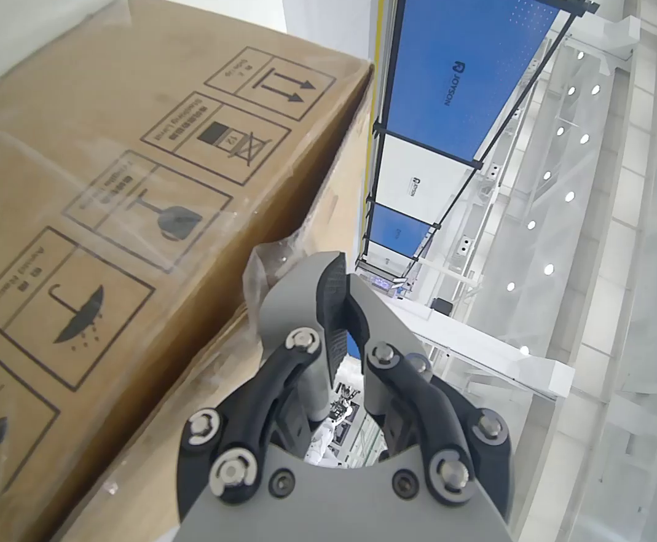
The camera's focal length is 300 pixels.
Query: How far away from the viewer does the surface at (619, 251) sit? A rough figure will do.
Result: 666 cm
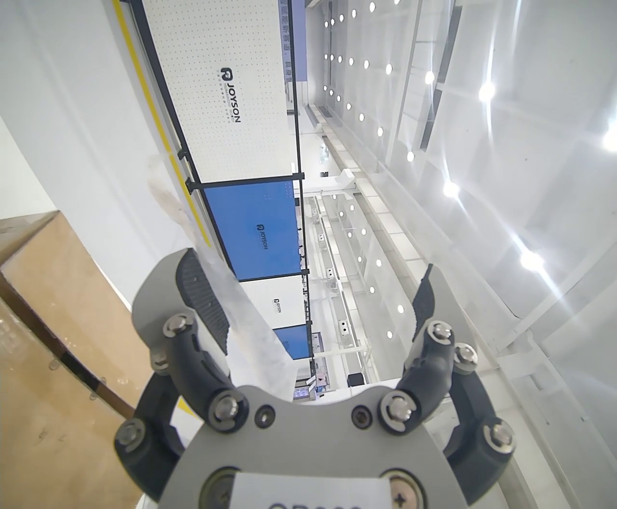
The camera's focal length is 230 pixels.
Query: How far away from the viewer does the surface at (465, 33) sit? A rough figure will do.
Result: 663 cm
